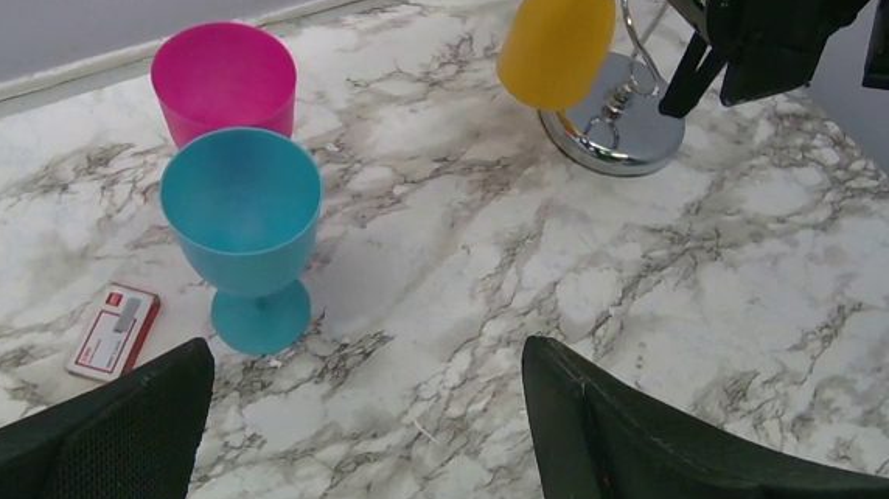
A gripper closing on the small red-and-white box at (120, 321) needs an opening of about 4.2 cm.
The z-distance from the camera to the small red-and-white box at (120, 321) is 43.4 cm.
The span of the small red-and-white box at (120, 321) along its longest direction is 6.9 cm.
